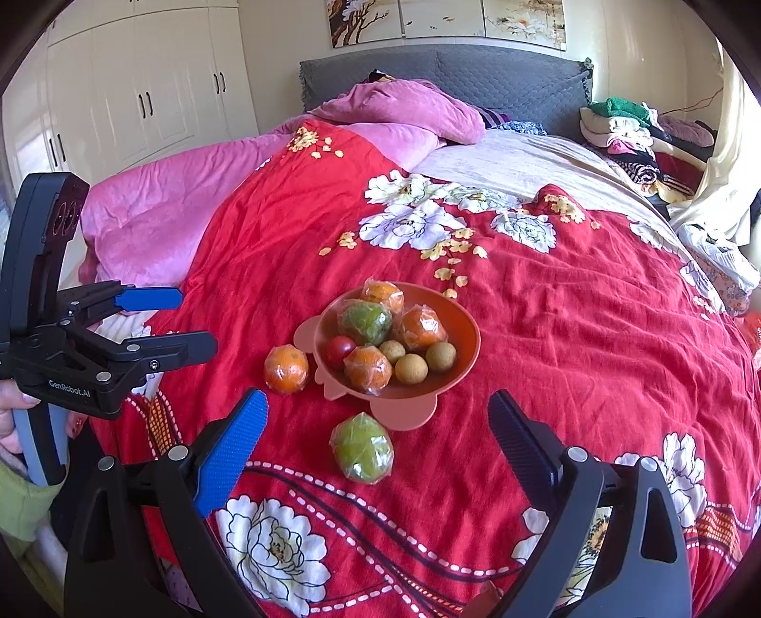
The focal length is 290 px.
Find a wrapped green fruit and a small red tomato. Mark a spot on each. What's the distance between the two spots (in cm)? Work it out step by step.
Wrapped green fruit: at (365, 322), depth ≈ 24.7 cm
Small red tomato: at (340, 350), depth ≈ 24.6 cm
Difference in the image plane ≈ 3.1 cm
Depth difference = 24.7 - 24.6 = 0.1 cm
Straight-line distance = √(difference in the image plane² + depth difference²) = √(3.1² + 0.1²) = 3.1 cm
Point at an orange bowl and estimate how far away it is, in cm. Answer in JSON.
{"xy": [464, 333], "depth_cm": 24.6}
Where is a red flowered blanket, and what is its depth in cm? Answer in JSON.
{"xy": [595, 342], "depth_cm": 22.3}
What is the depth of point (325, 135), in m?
0.481
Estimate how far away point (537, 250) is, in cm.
34.5
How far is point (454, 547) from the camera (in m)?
0.135
